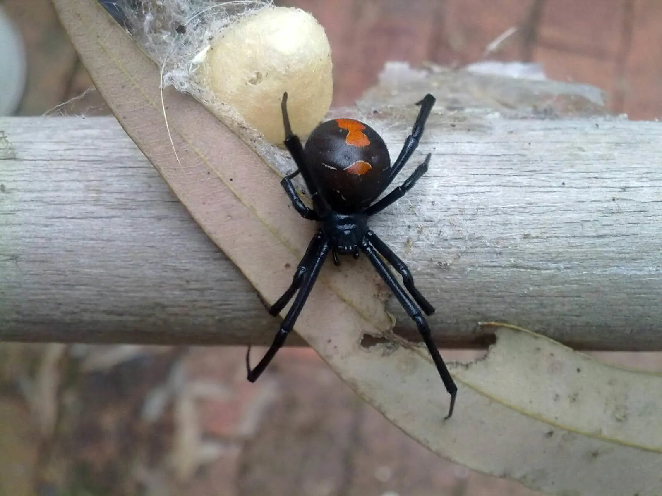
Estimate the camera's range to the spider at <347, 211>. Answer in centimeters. Estimated at 9.8 cm.
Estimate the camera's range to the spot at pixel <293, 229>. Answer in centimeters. Estimated at 9.0 cm.
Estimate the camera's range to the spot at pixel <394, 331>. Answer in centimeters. Estimated at 9.0 cm.
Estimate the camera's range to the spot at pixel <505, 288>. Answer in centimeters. Estimated at 8.7 cm.
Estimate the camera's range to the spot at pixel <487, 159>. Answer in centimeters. Estimated at 9.0 cm.
